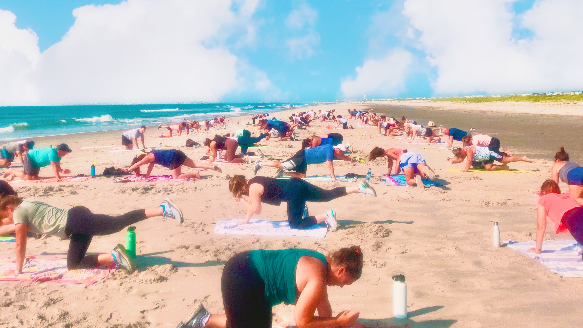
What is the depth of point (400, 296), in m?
4.43
